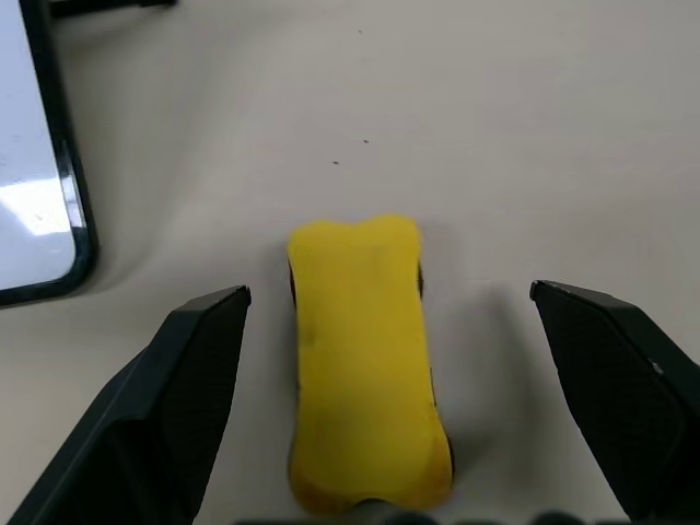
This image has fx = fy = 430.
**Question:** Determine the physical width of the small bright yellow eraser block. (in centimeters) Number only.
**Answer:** 2.9

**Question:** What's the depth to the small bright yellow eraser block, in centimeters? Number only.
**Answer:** 8.9

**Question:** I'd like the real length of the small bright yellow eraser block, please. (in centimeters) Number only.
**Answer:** 6.3

